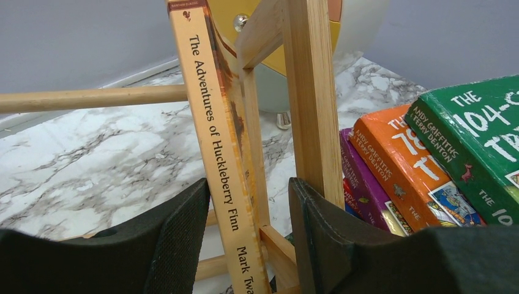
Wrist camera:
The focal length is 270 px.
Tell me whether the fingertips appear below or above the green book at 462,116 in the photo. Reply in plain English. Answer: In the photo, the fingertips are below the green book at 462,116.
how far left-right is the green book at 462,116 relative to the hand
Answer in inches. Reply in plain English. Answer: The side-to-side move that centers the gripper on the green book at 462,116 is 4.7in right.
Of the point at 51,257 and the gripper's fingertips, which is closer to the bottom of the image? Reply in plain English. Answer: The point at 51,257 is closer to the bottom edge than the gripper's fingertips.
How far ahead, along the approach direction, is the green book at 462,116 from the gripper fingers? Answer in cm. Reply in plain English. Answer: Counting only the direction the gripper points, the green book at 462,116 is ahead of the jaw tips by 2.7cm.
